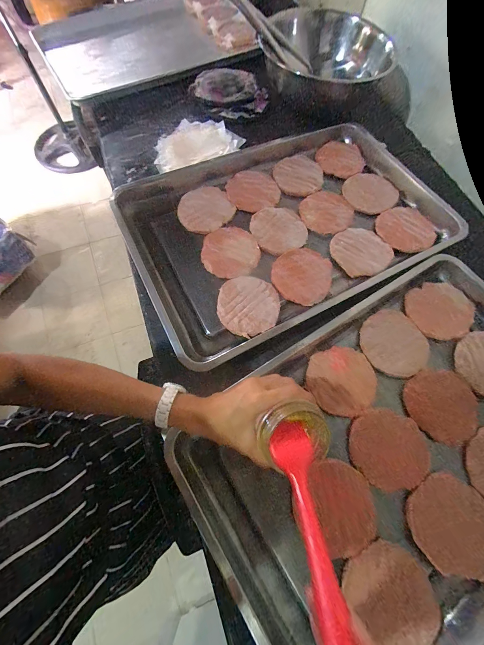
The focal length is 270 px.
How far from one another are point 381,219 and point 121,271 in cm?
139.5

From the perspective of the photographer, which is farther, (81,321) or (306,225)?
(81,321)

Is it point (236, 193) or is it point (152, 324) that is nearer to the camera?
point (152, 324)

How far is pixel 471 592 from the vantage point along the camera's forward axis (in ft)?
1.114

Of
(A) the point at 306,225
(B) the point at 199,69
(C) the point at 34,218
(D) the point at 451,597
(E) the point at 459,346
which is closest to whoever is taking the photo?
(D) the point at 451,597

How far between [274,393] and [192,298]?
256 mm

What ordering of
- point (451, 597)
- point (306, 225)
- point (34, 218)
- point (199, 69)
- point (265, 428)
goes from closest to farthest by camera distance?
point (265, 428) < point (451, 597) < point (306, 225) < point (199, 69) < point (34, 218)

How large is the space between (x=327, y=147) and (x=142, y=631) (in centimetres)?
171.5

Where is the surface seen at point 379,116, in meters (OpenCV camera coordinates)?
(0.345, -0.516, 0.686)

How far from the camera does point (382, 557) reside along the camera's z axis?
1.158ft

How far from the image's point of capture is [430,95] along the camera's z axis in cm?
71.9

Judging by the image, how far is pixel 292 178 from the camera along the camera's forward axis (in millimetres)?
600

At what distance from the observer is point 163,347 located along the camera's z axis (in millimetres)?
495

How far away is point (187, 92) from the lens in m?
0.693

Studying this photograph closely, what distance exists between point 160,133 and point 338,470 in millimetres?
801

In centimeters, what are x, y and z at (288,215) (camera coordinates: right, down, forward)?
(9.7, -22.2, 56.8)

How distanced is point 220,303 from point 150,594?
4.301 ft

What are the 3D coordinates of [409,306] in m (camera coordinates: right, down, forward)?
(0.299, -0.028, 0.489)

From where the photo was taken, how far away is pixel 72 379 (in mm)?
300

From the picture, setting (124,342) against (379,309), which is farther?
(124,342)

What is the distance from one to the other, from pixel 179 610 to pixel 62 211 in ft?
6.634

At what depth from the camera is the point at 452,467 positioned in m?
0.399

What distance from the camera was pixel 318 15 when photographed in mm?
644
